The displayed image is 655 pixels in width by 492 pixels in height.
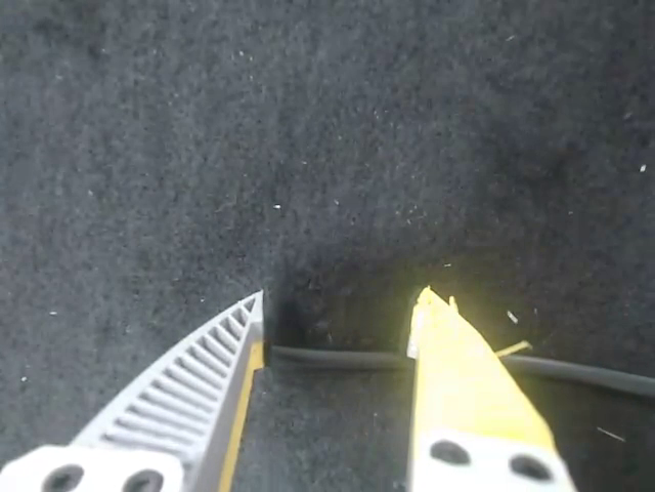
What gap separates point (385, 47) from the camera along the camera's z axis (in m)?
0.121

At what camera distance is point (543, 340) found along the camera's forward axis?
120 mm

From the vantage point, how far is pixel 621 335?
0.389ft

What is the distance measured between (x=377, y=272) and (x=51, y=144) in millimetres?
98

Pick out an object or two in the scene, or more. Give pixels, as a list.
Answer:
- black cable (333, 357)

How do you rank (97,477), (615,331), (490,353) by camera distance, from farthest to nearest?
(615,331)
(490,353)
(97,477)

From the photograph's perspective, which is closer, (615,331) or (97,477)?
(97,477)

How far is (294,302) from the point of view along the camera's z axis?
0.417 ft

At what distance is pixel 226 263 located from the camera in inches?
5.05

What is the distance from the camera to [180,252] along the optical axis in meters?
0.130

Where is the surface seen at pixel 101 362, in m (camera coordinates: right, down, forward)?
(-0.061, 0.035, 0.134)

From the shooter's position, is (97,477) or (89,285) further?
(89,285)

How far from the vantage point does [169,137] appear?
0.128m

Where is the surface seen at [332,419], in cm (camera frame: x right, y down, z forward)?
(0.5, 4.9, 12.7)

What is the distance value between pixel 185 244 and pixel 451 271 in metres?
0.072

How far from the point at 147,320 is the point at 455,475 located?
94 millimetres

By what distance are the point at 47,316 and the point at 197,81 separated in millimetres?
79

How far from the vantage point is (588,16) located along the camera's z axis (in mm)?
116
